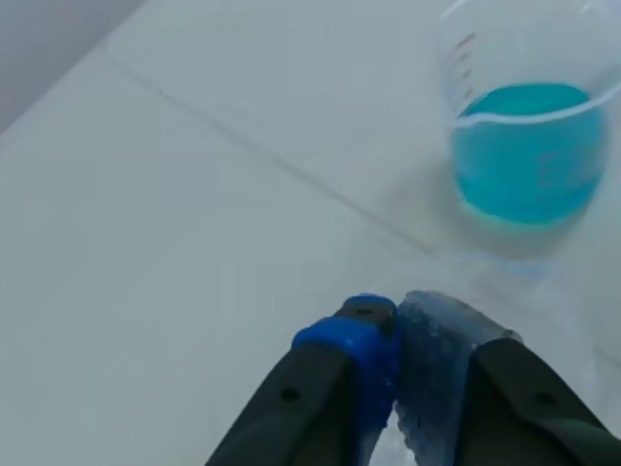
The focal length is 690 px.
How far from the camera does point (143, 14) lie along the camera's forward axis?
53.6 cm

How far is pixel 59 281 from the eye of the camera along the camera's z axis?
0.41 m

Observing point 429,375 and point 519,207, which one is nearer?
point 429,375

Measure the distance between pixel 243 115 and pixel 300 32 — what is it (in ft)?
0.24

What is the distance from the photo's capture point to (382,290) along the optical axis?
345mm

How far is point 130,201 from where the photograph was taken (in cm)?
43.2

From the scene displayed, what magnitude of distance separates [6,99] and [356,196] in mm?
406

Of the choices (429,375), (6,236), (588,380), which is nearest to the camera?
(429,375)

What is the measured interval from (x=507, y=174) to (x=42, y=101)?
356mm

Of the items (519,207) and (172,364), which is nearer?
(519,207)

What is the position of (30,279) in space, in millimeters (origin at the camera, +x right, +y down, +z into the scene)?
(-171, 29, 421)

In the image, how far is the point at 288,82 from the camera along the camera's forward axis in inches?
17.63

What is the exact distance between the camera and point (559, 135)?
291mm

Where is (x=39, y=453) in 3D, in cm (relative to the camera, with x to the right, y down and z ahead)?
(-14.2, 11.6, 35.1)

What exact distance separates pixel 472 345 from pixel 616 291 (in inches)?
9.11

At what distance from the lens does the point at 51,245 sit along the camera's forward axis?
0.43 metres

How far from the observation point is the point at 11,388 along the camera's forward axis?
0.38 meters
